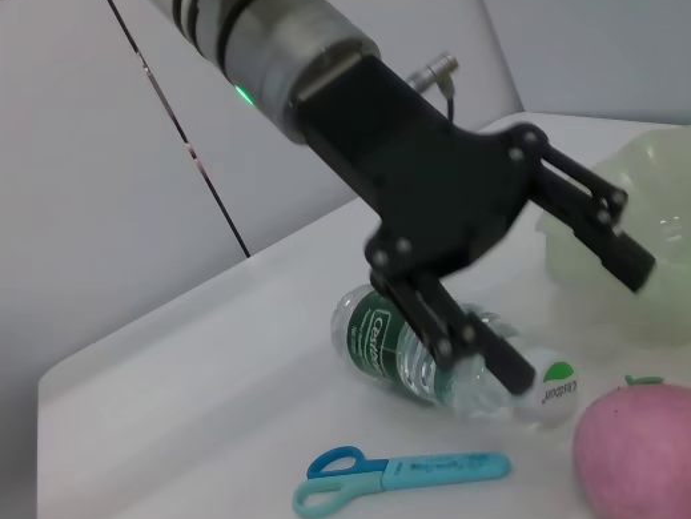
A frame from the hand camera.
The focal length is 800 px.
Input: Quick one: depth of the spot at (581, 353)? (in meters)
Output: 0.462
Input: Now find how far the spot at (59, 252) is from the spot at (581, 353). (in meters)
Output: 0.563
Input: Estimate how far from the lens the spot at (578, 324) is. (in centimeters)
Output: 49.1
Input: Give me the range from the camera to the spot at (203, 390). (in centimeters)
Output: 63.4
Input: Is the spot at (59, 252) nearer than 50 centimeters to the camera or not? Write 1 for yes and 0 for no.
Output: 0
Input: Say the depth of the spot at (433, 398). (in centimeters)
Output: 44.7
